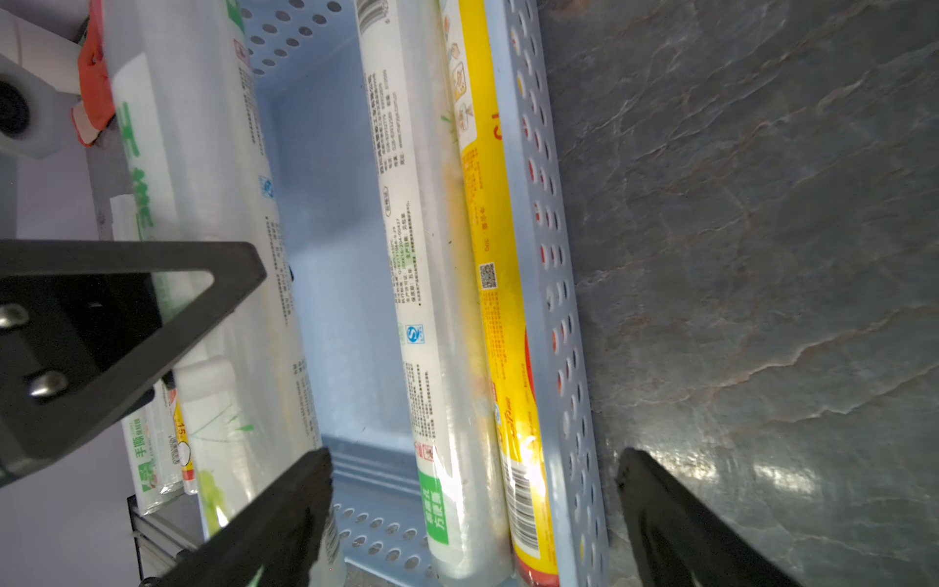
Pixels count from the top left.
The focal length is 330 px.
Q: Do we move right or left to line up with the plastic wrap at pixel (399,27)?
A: left
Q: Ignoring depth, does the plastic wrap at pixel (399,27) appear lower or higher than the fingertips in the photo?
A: higher
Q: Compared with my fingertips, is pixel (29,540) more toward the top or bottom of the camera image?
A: bottom
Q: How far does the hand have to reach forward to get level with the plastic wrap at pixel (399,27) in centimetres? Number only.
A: 12.1
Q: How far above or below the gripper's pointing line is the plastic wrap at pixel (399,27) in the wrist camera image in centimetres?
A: up: 11.9
